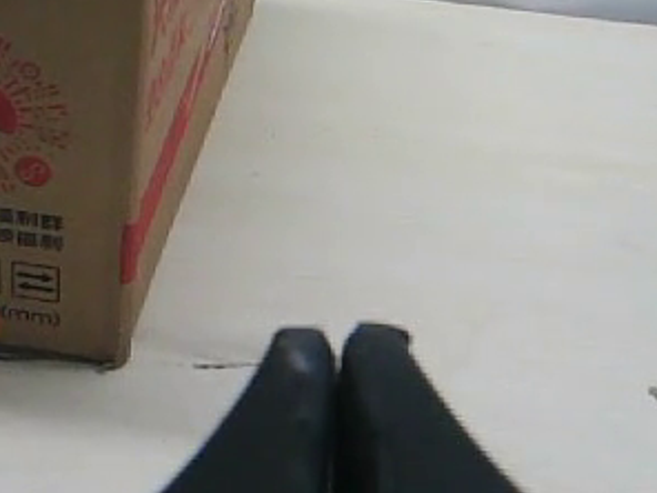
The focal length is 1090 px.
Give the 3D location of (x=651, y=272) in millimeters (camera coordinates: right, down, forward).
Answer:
(137, 10, 472)

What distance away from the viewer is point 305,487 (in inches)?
3.33

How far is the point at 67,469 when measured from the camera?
35.9 centimetres

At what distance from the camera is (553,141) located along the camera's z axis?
0.554 metres

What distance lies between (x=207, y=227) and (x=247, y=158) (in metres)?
0.059

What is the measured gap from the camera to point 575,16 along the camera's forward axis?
2.241ft

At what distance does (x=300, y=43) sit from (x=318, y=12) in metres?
0.044

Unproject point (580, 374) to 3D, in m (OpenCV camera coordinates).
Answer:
(0.094, 0.047, 0.416)

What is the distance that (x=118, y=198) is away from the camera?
351 mm

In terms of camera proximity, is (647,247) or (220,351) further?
(647,247)

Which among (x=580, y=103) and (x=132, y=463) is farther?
(x=580, y=103)

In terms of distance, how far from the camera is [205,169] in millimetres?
504

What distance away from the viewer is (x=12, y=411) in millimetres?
377

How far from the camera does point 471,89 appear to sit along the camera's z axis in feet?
1.933

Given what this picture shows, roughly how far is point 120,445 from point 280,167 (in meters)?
0.181

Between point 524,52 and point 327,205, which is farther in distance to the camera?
point 524,52

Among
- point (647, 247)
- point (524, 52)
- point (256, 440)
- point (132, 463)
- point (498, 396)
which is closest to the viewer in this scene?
point (256, 440)

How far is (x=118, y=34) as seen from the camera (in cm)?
31.4

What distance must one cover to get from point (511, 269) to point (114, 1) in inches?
8.82

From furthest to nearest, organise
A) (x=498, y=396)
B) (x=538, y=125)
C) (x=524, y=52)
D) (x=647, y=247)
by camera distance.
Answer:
1. (x=524, y=52)
2. (x=538, y=125)
3. (x=647, y=247)
4. (x=498, y=396)

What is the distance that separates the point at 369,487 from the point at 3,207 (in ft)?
0.958

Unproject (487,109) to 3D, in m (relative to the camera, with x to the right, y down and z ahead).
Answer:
(0.084, -0.072, 0.573)

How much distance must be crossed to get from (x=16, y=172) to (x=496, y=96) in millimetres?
309
